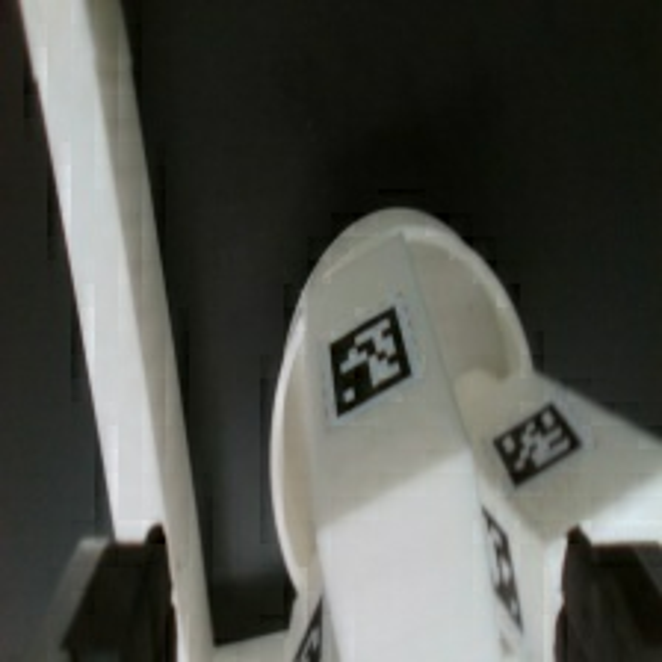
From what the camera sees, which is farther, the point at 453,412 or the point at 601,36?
the point at 601,36

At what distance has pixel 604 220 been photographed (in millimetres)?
193

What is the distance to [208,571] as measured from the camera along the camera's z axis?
0.214m

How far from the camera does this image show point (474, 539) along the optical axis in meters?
0.099

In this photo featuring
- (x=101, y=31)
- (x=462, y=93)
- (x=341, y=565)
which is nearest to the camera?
(x=341, y=565)

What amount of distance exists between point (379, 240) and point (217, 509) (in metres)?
0.107

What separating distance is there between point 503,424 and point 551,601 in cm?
4.3

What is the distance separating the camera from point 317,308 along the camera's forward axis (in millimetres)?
147

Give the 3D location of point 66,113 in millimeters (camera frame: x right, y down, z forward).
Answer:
(-90, -40, 156)

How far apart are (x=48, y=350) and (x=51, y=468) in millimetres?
31

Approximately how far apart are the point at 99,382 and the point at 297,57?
0.332ft

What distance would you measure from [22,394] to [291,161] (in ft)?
0.429

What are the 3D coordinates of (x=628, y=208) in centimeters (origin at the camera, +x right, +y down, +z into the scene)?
(12.0, -2.7, 19.2)

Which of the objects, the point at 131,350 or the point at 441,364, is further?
the point at 131,350

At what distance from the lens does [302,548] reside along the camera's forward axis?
189 mm

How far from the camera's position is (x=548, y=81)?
0.608 feet

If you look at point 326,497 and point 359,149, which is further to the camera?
point 359,149

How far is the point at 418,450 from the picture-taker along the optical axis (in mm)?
101

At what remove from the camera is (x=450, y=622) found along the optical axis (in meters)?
0.102

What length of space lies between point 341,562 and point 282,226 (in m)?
0.110

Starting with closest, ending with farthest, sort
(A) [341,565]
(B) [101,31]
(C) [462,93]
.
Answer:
(A) [341,565], (B) [101,31], (C) [462,93]

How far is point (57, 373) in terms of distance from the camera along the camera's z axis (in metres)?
0.202

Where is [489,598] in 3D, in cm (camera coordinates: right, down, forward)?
(3.4, 3.4, 10.2)
